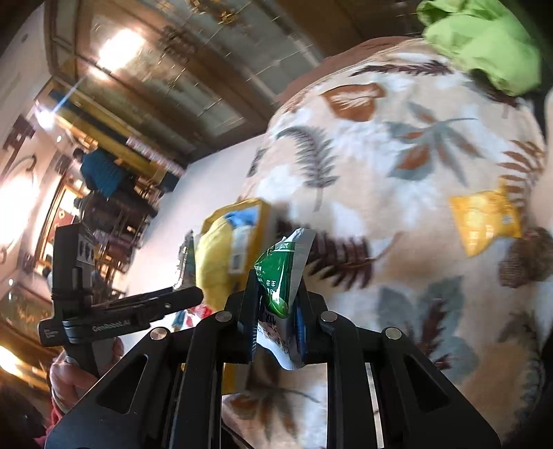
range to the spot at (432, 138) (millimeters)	202
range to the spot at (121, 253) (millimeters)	2614
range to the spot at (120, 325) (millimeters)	120
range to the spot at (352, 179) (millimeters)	266
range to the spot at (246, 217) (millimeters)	353
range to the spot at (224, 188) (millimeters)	1485
